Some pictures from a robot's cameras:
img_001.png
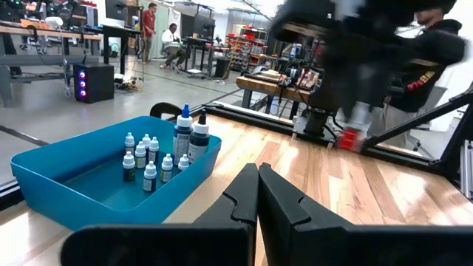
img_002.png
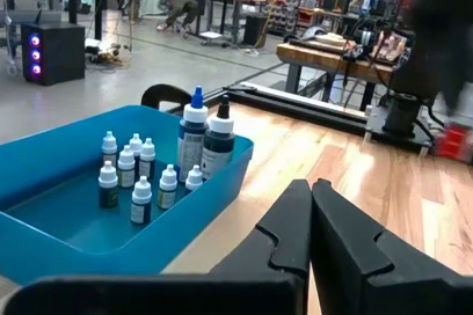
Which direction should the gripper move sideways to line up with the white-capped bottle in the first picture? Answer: Left
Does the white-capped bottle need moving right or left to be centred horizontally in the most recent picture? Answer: Right
